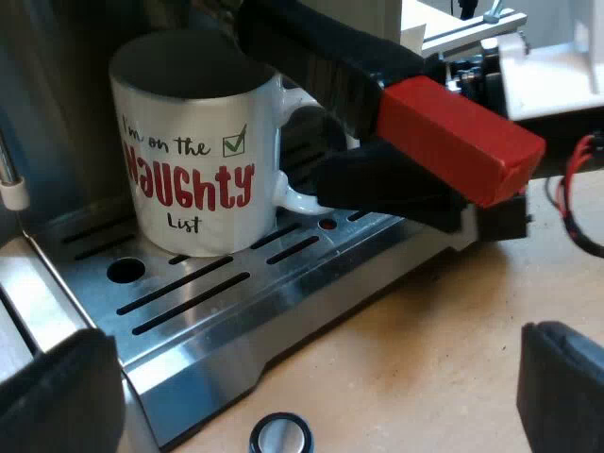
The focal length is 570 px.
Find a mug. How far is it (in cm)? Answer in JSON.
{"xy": [193, 151], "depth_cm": 26.4}
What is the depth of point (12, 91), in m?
0.268
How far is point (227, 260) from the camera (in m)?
0.315
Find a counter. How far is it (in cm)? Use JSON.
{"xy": [425, 348], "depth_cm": 34.5}
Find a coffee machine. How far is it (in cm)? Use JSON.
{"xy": [47, 142], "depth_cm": 29.3}
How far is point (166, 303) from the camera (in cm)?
28.4
